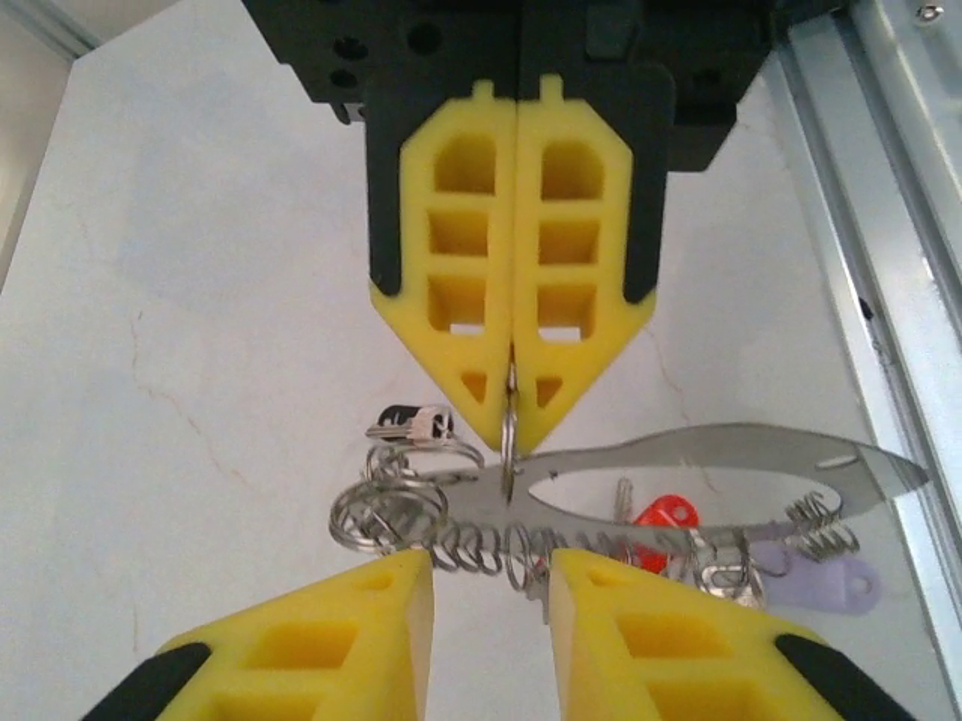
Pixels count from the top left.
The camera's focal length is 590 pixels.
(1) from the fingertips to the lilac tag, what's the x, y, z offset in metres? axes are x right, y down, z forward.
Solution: (0.139, 0.053, 0.134)
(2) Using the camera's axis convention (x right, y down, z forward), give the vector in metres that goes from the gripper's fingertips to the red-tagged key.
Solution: (0.082, 0.032, 0.166)
